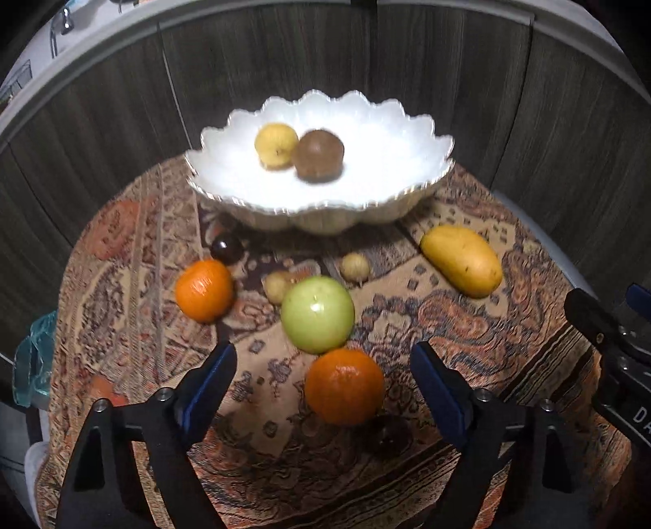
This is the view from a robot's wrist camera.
Prompt: distance camera the spot at pixel <155, 358>
Reply in plain English.
Response: The camera sees the spot at pixel <155, 358> at a depth of 6.2 inches.

Prompt: Which of the spot at pixel <200, 404> and the spot at pixel <381, 485> is at the front, depth-wise? Reply in plain English.
Response: Comparing the spot at pixel <200, 404> and the spot at pixel <381, 485>, the smaller distance from the camera belongs to the spot at pixel <200, 404>.

Prompt: What is the depth value of the spot at pixel <172, 333>? Reply in plain English.
Response: In camera coordinates, the spot at pixel <172, 333> has a depth of 6.8 inches.

Prompt: Depth of the spot at pixel <255, 188> from the viewer? Reply in plain English.
Response: In camera coordinates, the spot at pixel <255, 188> has a depth of 10.3 inches.

